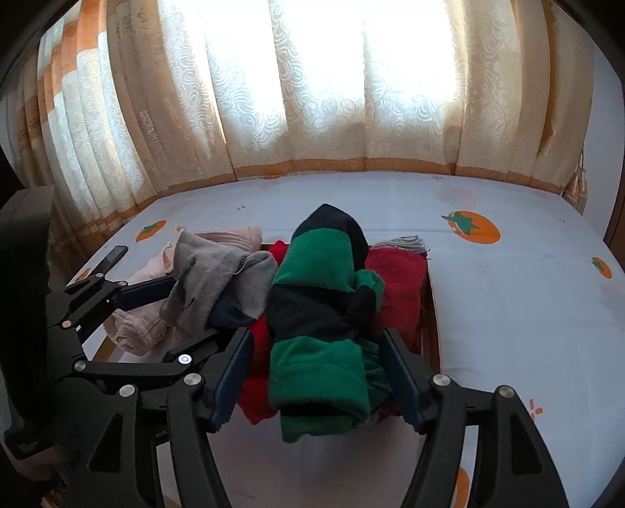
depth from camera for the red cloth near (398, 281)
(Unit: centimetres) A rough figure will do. 15
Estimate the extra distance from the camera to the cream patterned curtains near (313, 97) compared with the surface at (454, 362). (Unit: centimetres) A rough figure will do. 22
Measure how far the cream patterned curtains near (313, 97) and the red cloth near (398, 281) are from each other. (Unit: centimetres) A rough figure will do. 39
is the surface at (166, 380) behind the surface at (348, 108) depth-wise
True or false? false
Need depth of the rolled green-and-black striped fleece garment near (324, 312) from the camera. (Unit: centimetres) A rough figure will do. 11
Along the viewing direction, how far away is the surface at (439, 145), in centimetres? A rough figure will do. 37
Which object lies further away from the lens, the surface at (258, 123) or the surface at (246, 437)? surface at (258, 123)
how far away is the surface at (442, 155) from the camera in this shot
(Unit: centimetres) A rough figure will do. 38
